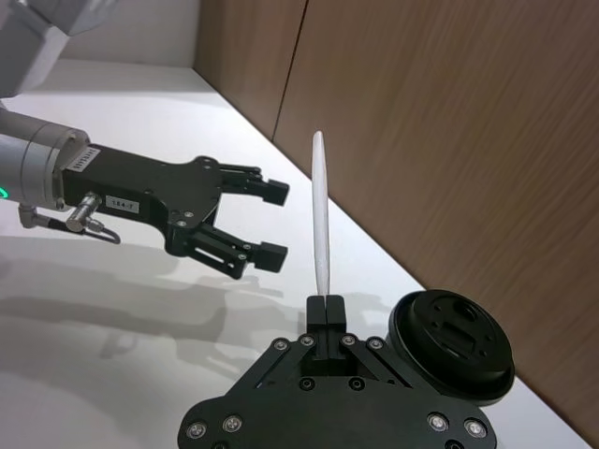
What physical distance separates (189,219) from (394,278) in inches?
11.37

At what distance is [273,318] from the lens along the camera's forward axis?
351 millimetres

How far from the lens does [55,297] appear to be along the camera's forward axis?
11.91 inches

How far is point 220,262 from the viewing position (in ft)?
0.81

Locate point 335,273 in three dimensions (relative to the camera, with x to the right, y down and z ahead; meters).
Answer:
(0.039, 0.057, 0.424)

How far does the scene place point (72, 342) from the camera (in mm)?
279

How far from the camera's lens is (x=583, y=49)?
0.927 ft

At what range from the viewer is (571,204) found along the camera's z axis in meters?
0.31

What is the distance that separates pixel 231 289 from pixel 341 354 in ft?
0.77

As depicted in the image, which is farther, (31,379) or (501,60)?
(501,60)

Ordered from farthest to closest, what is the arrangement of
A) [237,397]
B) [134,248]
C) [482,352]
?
[134,248] > [482,352] > [237,397]

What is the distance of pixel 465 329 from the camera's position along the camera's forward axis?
25.1cm

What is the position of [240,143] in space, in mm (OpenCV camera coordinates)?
(-99, -132, 598)

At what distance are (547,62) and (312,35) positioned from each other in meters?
0.30

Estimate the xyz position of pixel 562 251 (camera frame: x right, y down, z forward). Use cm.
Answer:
(23.1, 2.4, 32.1)

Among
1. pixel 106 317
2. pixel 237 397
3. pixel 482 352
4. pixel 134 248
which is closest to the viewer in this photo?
pixel 237 397

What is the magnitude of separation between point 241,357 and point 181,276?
0.337 ft

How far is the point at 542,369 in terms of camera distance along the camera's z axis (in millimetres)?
355

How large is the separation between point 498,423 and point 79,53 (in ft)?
2.98

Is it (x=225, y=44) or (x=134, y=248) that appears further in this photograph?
(x=225, y=44)

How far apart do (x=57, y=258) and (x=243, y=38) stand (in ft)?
1.53

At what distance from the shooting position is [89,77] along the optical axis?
2.126 feet

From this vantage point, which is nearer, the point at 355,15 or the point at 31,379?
the point at 31,379
